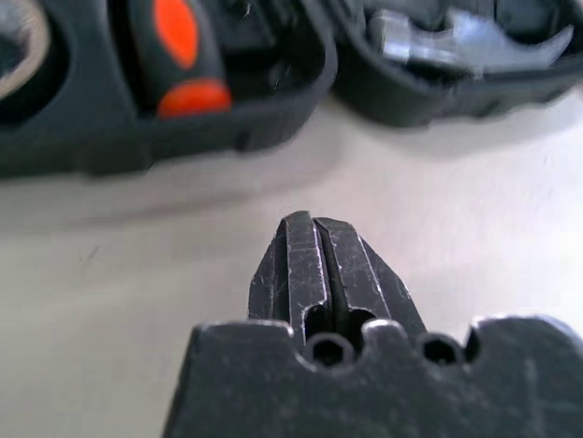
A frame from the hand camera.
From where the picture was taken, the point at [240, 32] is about 12.6 cm away.
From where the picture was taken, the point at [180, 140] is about 10.2 cm away.
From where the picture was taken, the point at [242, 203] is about 12.1 cm away.
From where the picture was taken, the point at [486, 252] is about 14.0 cm away.
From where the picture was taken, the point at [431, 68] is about 14.3 cm away.
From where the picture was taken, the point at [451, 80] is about 14.3 cm away.
